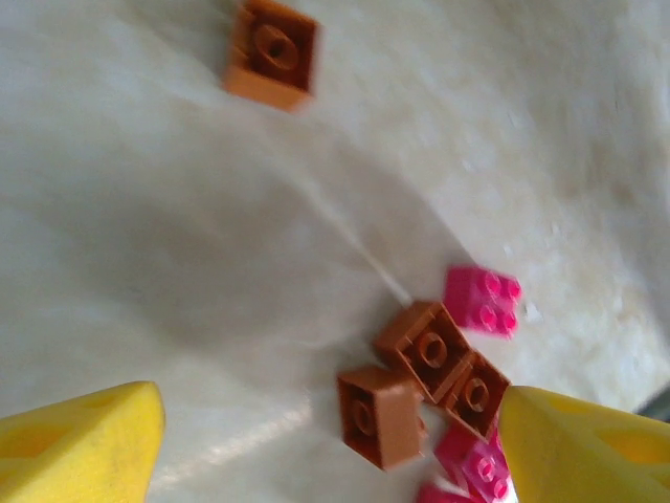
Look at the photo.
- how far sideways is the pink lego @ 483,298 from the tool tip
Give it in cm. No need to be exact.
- 7 cm right.
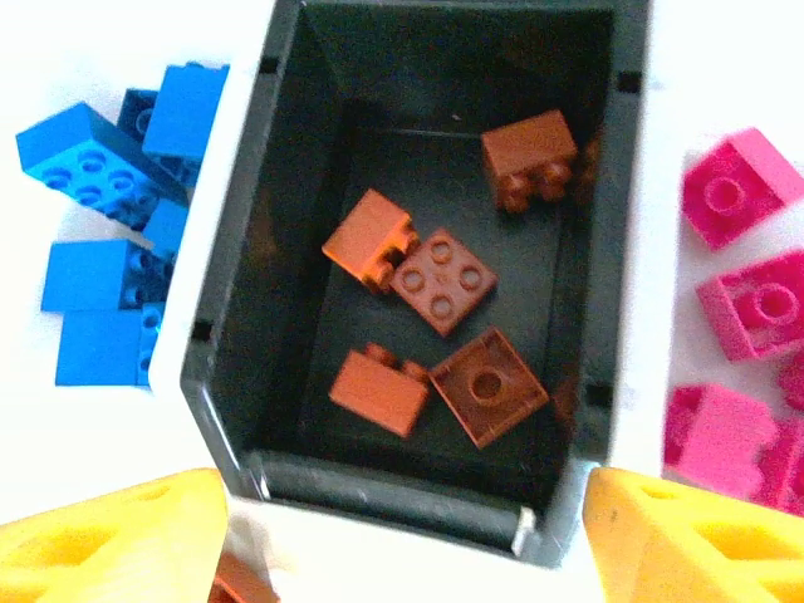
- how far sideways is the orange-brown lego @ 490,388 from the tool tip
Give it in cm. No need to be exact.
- 3 cm right.
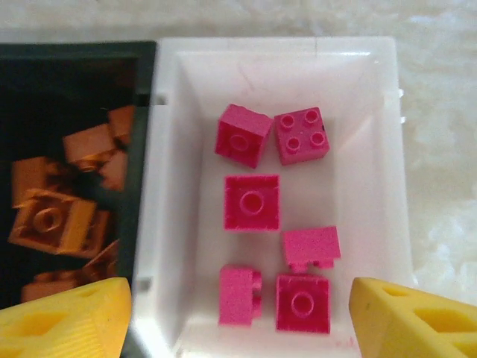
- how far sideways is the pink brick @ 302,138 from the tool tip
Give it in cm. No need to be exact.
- 4 cm right.
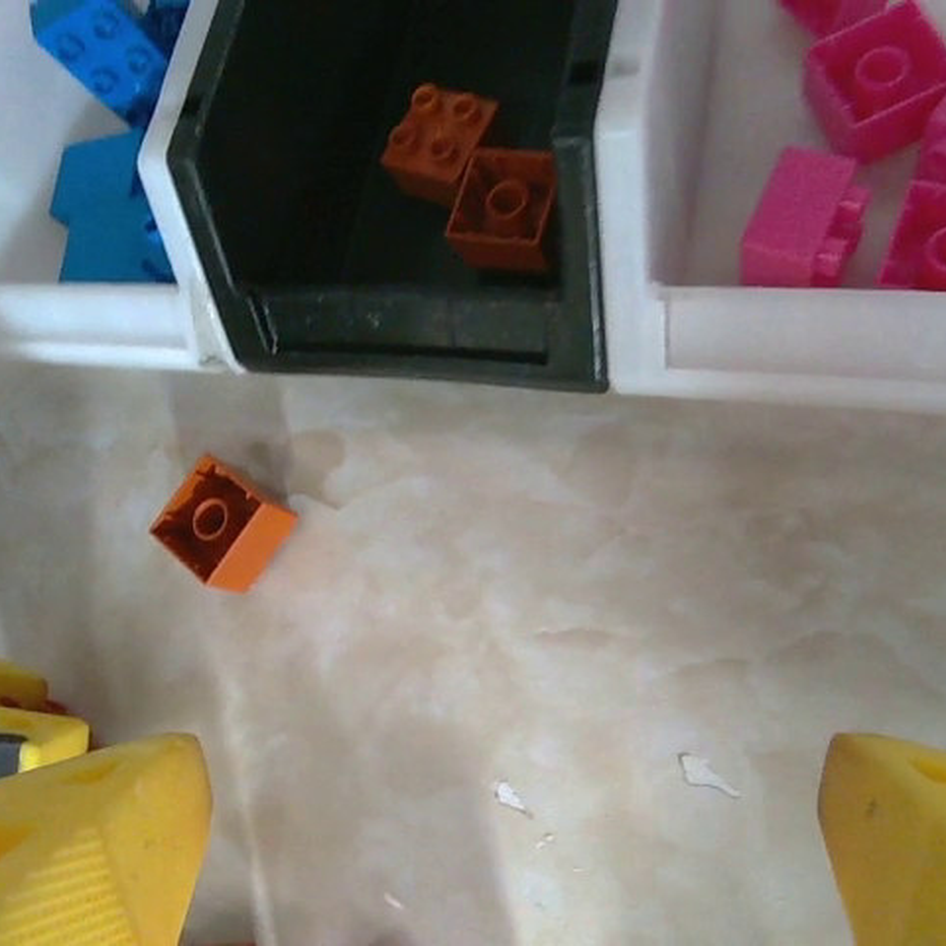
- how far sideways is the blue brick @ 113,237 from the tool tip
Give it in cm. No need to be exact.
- 14 cm left.
